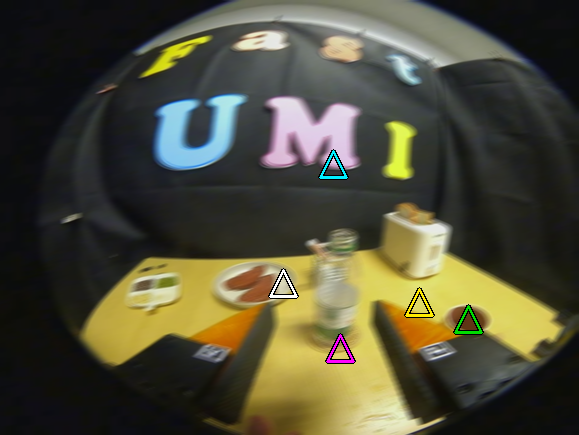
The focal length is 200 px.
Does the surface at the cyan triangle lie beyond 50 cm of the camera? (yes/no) yes
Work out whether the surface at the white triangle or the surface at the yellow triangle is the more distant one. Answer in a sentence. That's the surface at the white triangle.
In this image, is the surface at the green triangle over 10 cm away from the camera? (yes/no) yes
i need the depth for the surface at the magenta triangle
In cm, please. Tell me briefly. Around 23.7 cm.
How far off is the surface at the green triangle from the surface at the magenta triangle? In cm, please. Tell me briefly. Best guess: 21.4 cm.
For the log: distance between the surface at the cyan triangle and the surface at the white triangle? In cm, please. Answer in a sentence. It comes to 49.1 cm.
